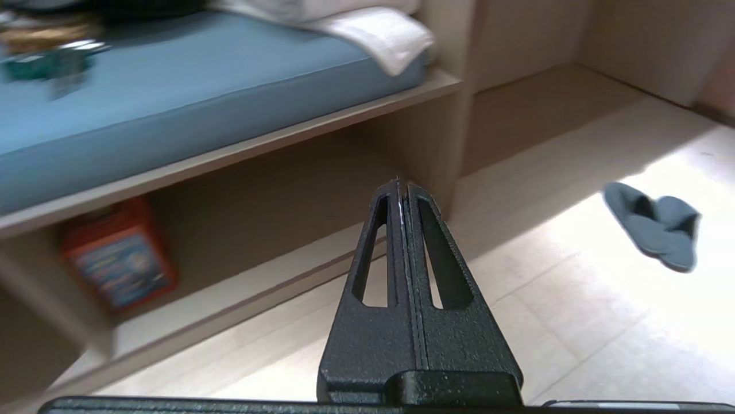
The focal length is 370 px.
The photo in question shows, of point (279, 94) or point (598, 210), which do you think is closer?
point (279, 94)

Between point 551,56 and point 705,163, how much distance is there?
2.431 feet

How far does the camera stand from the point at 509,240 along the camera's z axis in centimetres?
100.6

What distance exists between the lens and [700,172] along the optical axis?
1172 mm

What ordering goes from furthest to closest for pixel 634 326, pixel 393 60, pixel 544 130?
1. pixel 544 130
2. pixel 634 326
3. pixel 393 60

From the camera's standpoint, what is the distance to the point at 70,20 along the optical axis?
0.624 m

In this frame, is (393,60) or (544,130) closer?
(393,60)

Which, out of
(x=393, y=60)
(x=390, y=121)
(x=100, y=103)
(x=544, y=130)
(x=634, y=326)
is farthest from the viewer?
(x=544, y=130)

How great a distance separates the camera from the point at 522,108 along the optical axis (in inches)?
56.81

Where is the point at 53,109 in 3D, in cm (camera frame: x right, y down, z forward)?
(-42.9, -13.7, 49.9)

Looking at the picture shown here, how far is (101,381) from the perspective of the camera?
71.9 centimetres

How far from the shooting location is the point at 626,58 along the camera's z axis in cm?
143.2

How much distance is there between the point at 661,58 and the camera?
4.426 feet

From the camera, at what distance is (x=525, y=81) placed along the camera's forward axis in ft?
5.197

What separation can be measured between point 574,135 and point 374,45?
1.002 meters

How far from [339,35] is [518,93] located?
1.114 meters

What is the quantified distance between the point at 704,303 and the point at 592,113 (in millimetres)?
806

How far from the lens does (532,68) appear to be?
1.638 metres

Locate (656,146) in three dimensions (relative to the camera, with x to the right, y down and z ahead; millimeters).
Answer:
(990, -221, 1269)

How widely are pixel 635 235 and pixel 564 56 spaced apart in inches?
39.93

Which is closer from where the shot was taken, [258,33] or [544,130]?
[258,33]

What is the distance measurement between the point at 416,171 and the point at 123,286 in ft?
2.431

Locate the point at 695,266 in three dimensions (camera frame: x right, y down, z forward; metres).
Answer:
(0.822, 0.141, 0.929)
